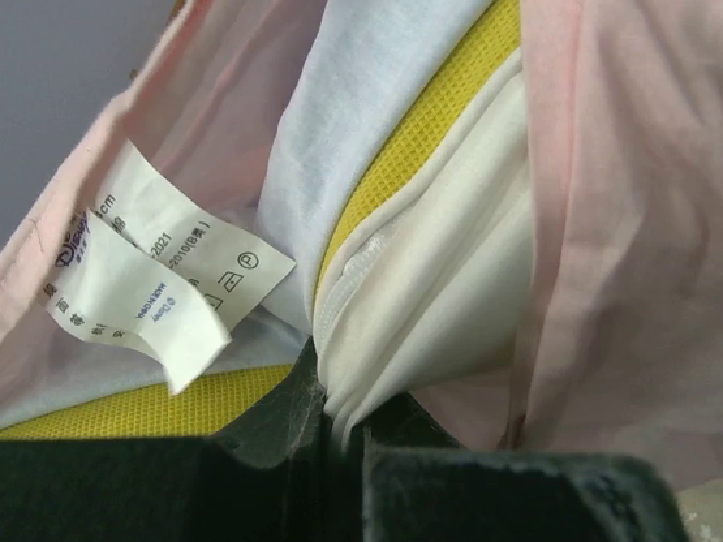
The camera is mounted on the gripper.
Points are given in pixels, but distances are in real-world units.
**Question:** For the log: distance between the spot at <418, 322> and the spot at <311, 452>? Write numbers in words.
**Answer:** Three centimetres

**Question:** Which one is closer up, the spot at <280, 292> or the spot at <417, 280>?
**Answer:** The spot at <417, 280>

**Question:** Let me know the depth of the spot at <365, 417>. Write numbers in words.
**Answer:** Nine centimetres

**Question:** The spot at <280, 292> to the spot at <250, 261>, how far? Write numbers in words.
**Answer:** One centimetre

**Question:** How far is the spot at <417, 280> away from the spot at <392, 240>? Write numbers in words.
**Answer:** One centimetre

